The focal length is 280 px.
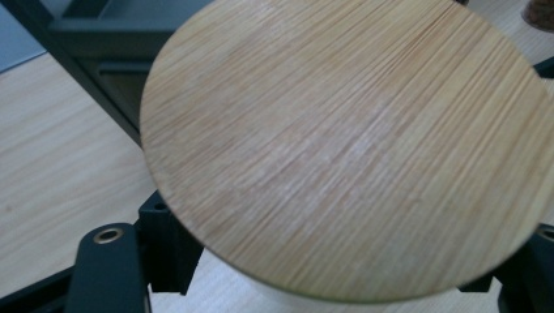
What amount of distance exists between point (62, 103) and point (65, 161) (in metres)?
0.088

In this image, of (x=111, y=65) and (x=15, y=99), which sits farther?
(x=15, y=99)

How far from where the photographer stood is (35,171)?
0.930 ft

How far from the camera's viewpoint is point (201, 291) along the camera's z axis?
0.694ft

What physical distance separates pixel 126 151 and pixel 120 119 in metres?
0.075

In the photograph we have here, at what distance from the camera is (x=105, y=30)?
15.7 centimetres

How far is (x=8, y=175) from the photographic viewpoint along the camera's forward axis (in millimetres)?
284

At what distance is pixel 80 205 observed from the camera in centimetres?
26.0

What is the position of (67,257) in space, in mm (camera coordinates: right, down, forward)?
(-177, 85, 237)

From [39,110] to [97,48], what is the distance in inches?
9.08

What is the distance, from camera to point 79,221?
0.253 metres

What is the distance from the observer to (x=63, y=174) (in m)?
0.279

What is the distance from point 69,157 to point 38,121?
0.075 meters

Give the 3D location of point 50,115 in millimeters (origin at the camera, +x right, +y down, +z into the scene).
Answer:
(-260, -48, 322)

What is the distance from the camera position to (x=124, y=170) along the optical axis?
0.275 metres

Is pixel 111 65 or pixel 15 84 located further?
pixel 15 84

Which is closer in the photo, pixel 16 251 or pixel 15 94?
pixel 16 251
